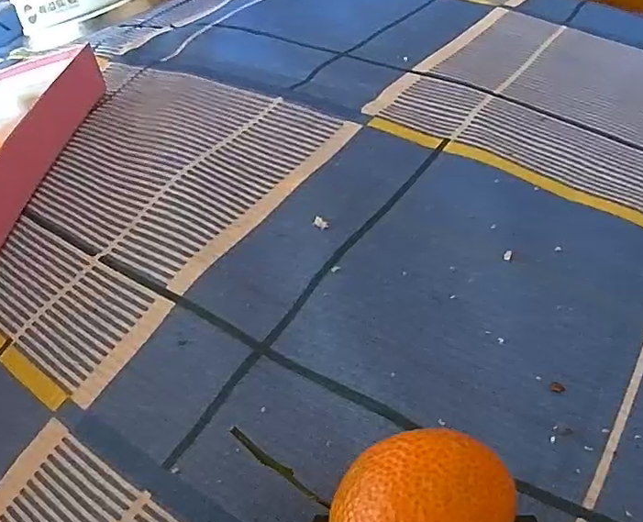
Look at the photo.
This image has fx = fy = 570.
Estimate depth: the point at (595, 285).
Answer: 16.0 centimetres
From the camera, how far is the point at (256, 313)?
Answer: 16.6 centimetres
Which has the larger distance to the camera, the point at (212, 64) or the point at (506, 89)?
Answer: The point at (212, 64)
